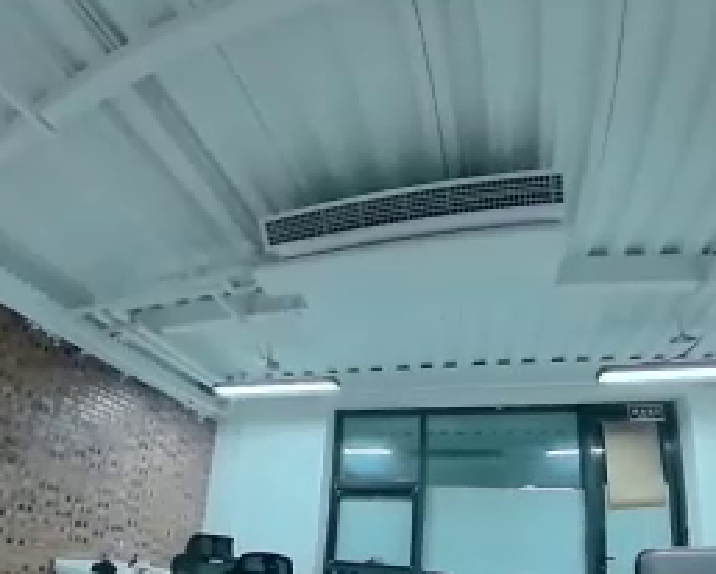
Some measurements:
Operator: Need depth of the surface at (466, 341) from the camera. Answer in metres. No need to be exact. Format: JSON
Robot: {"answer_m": 4.4}
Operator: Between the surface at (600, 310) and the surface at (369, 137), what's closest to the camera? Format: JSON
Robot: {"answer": "surface at (369, 137)"}
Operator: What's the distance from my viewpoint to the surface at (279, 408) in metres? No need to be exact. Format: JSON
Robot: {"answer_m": 5.6}
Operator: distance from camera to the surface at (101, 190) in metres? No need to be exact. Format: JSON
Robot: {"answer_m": 2.7}
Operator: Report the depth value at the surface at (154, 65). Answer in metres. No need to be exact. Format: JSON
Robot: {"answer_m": 1.8}
